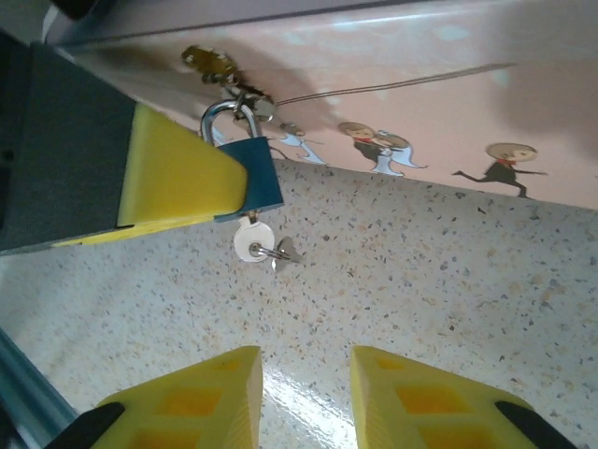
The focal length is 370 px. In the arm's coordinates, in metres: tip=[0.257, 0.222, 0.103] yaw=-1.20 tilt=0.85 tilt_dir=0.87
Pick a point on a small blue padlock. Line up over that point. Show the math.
Small blue padlock: pixel (254, 178)
Spot straight below the gripper: (400, 345)
Gap right in the picture: about -0.022 m
Gap up in the picture: about 0.057 m
Picture right, in the arm's axes = (cos(yaw), sin(yaw)) = (cos(-1.20), sin(-1.20)) = (0.362, -0.932)
Picture up, in the arm's axes = (-sin(yaw), cos(yaw)) = (0.932, 0.362)
Move = gap right * picture right + gap up * picture up = -0.022 * (0.362, -0.932) + 0.057 * (0.932, 0.362) = (0.045, 0.041) m
Target = tip + move = (0.257, 0.222) + (0.045, 0.041) = (0.302, 0.263) m
Distance to move = sqrt(0.045^2 + 0.041^2) = 0.061 m
Already lined up (within 0.02 m)? 0.061 >= 0.02, so no
